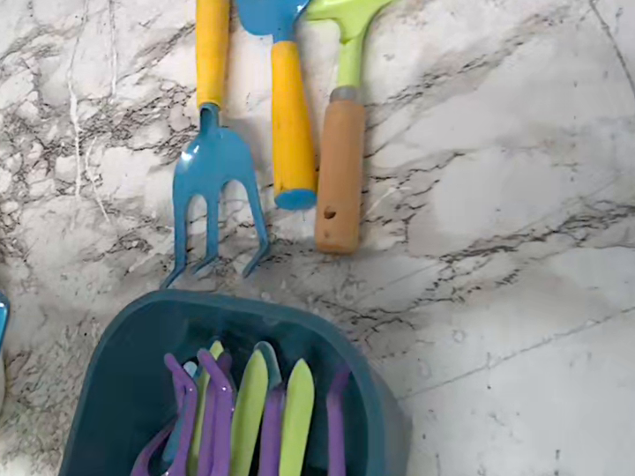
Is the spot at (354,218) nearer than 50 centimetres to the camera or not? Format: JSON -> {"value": true}
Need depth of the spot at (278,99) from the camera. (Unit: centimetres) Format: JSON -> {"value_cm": 36.3}
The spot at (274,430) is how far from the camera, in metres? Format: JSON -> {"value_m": 0.289}
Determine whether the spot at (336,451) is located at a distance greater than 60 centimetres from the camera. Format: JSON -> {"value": false}
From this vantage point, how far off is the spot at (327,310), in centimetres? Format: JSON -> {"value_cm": 33.0}
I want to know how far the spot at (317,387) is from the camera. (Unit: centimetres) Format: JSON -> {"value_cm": 30.2}
